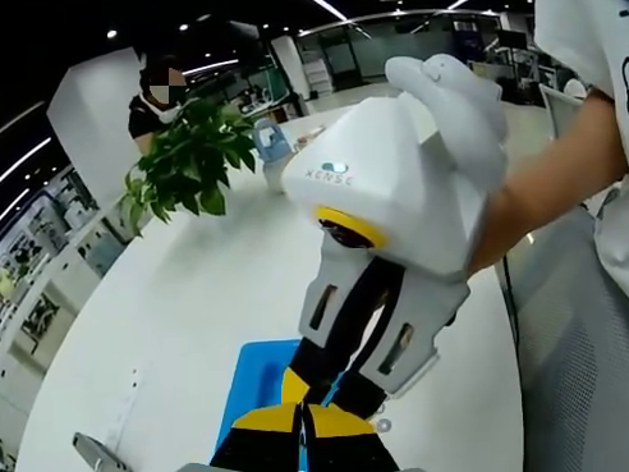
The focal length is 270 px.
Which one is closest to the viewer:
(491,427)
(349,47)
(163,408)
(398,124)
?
(398,124)

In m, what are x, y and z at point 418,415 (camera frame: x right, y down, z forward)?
(0.112, 0.182, 0.220)

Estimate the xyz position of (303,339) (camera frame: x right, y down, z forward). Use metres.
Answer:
(-0.006, 0.059, 0.146)

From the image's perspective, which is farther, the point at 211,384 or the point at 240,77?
the point at 240,77

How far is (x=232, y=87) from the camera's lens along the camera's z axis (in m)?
4.693

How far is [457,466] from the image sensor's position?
0.527ft

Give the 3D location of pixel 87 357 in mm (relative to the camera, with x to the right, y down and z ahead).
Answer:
(-581, 287, 450)

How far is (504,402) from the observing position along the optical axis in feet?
0.629

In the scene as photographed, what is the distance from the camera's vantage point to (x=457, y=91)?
6.9 cm

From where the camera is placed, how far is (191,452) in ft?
0.789

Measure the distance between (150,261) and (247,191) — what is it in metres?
0.374

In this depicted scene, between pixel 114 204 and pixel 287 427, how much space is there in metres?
2.900

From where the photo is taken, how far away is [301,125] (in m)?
1.336

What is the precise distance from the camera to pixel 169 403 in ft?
1.017

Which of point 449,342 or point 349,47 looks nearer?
point 449,342

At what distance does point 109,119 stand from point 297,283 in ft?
9.615

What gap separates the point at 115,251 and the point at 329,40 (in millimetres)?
5245

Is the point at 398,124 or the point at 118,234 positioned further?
the point at 118,234

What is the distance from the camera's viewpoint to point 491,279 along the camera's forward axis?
12.58 inches

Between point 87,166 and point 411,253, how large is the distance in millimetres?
3423

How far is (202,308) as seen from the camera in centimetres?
46.0

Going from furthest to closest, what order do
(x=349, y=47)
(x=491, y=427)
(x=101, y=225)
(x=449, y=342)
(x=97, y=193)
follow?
(x=349, y=47) → (x=101, y=225) → (x=97, y=193) → (x=449, y=342) → (x=491, y=427)

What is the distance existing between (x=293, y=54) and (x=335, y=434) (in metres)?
5.876
